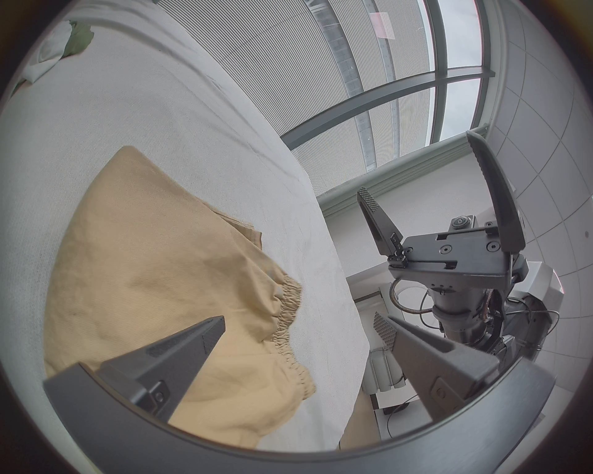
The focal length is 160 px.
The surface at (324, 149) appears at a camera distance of 124 centimetres.
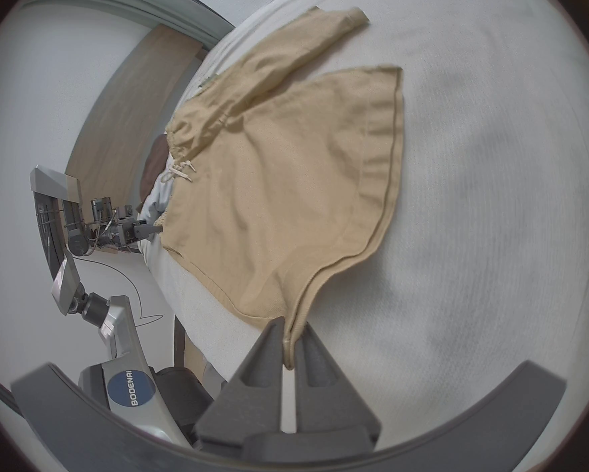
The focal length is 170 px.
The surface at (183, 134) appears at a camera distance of 32 centimetres.
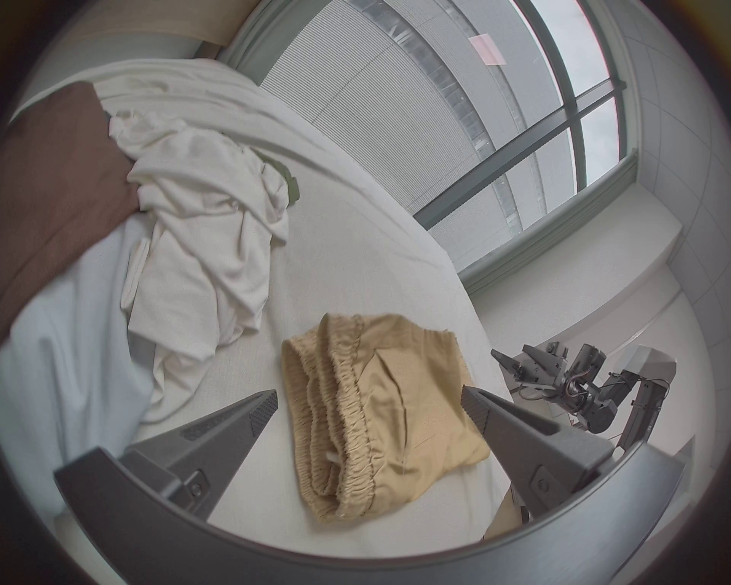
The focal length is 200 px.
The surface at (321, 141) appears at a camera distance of 63 centimetres.
